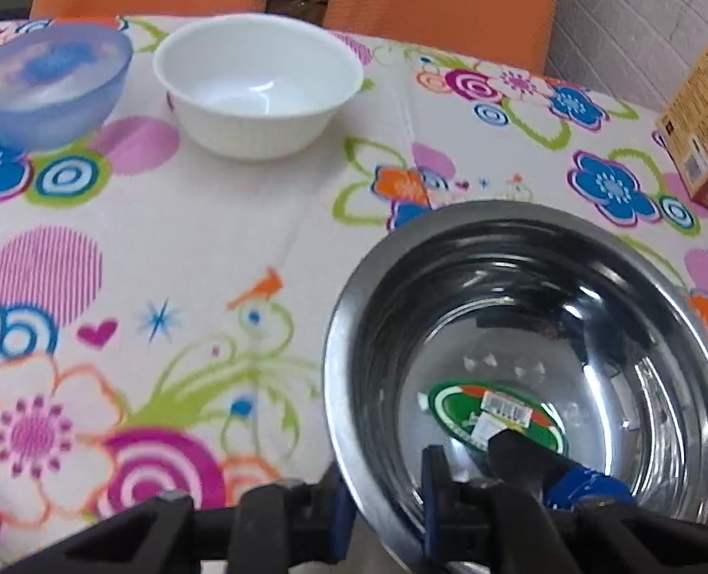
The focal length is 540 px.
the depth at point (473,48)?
81.8cm
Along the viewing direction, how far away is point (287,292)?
24.1cm
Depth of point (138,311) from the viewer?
21.8cm
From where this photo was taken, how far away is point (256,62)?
31.1cm
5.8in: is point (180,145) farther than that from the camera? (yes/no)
yes
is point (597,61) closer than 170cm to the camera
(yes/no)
yes
